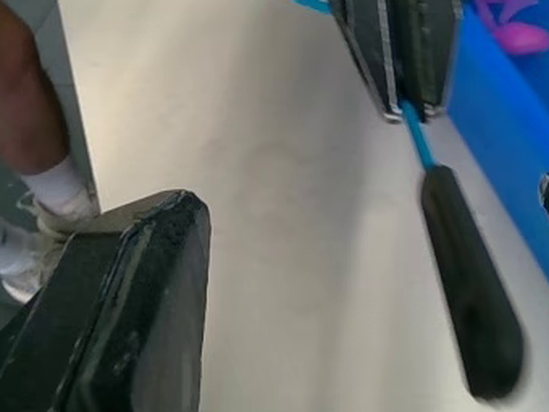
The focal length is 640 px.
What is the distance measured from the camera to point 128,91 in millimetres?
335

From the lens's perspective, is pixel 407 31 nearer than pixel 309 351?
Yes

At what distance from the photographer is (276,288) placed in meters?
0.260

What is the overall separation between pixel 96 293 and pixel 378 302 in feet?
0.627

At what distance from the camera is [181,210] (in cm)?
8.6

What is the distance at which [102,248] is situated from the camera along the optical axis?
2.87 inches

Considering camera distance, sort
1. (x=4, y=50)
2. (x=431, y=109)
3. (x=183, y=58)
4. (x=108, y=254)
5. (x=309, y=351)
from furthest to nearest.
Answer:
(x=4, y=50) > (x=183, y=58) > (x=309, y=351) > (x=431, y=109) > (x=108, y=254)

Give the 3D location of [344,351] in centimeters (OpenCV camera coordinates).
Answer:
(2.6, 5.4, 24.0)

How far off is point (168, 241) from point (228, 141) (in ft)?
0.754

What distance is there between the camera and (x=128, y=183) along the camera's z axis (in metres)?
0.300

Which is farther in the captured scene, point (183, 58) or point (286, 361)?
point (183, 58)

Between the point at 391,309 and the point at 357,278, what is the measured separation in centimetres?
1.9

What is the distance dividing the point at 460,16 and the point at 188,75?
0.244 meters

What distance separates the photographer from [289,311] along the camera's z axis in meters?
0.254

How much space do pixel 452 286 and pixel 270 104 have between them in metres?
0.223

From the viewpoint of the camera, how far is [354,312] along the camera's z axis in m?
0.247

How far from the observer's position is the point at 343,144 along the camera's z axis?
0.287m

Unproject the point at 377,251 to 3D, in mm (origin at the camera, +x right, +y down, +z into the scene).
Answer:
(42, 18, 257)

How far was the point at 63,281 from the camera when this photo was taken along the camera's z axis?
0.068 metres

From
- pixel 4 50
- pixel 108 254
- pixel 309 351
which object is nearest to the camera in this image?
pixel 108 254

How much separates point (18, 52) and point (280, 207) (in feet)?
2.370

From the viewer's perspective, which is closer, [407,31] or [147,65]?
[407,31]

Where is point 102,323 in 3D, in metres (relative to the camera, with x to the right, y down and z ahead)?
(-0.016, 0.011, 0.063)
